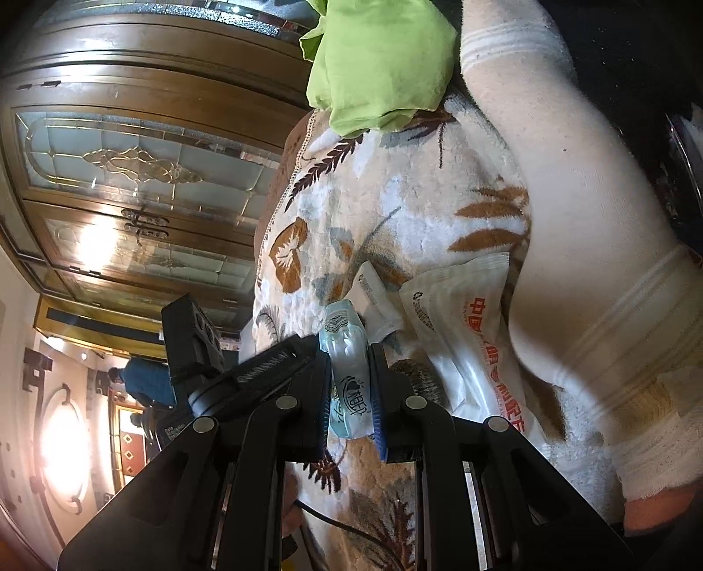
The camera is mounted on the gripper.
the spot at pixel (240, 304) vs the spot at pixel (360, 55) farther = spot at pixel (240, 304)
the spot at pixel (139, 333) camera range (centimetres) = 215
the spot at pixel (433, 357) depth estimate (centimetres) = 15
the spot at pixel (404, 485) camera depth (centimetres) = 16
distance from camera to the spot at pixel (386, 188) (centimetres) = 24
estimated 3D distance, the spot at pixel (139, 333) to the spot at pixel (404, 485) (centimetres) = 297
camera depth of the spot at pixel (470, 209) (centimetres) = 16
